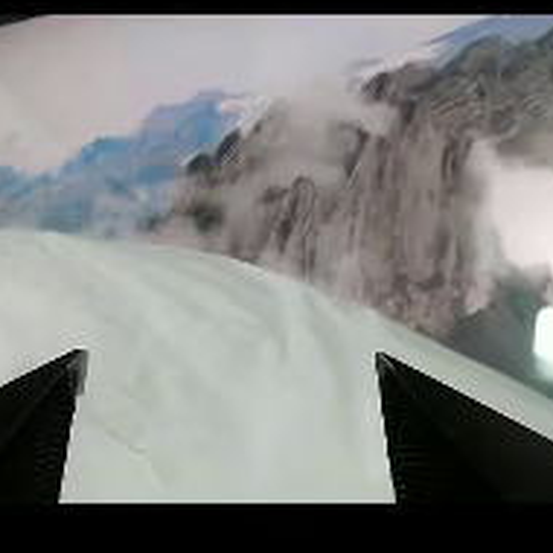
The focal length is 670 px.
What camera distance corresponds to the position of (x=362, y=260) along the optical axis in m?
0.59

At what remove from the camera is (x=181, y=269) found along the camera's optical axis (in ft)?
2.17

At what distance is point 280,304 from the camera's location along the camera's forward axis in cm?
59.9

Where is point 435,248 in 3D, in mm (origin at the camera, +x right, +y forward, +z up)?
(130, 562, 23)

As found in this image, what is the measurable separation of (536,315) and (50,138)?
2.082 feet

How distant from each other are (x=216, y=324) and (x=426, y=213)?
20.7 cm

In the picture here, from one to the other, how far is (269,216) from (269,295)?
90mm

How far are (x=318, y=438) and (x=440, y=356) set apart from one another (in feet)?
0.38

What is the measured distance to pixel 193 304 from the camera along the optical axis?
2.062ft

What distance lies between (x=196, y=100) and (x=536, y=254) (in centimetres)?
42.3

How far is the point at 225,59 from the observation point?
778 millimetres

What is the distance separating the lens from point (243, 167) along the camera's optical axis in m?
0.70

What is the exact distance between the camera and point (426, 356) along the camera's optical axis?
1.737ft

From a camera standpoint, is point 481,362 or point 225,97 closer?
point 481,362

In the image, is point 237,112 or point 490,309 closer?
point 490,309

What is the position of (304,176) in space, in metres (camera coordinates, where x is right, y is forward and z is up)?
(0.027, 0.658, 0.098)

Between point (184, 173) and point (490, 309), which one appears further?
point (184, 173)

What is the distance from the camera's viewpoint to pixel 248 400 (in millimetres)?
563

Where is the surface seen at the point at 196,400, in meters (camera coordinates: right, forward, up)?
(-0.070, 0.581, -0.109)

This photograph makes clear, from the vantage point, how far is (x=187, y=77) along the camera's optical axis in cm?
79.4

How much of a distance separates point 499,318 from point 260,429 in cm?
20.6
